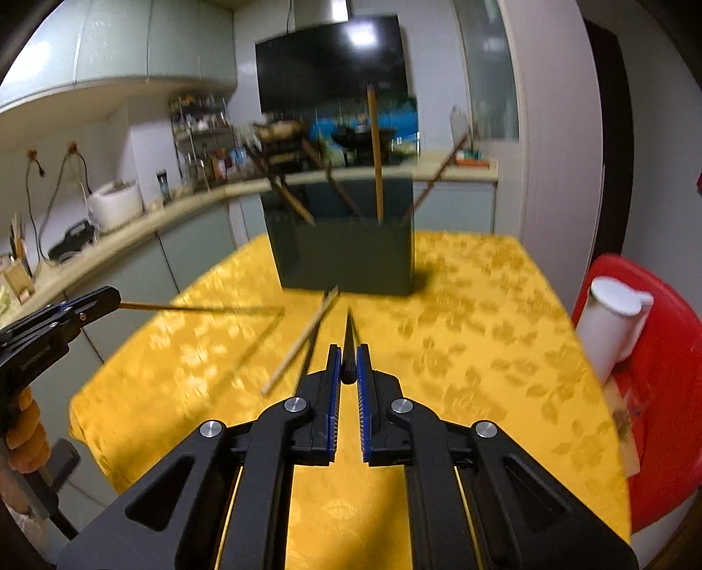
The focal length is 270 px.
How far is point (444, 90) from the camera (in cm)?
112.6
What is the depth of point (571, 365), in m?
0.216
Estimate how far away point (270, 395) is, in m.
0.246
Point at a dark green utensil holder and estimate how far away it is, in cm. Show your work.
Position in the image: (364, 254)
Edge pixels: (336, 192), (338, 286)
Apparent span = sqrt((338 - 336)^2 + (286 - 192)^2) = 94 px
Actual span: about 13.5 cm
Distance = focal length * actual span / apparent span = 270 * 13.5 / 94 = 38.8 cm
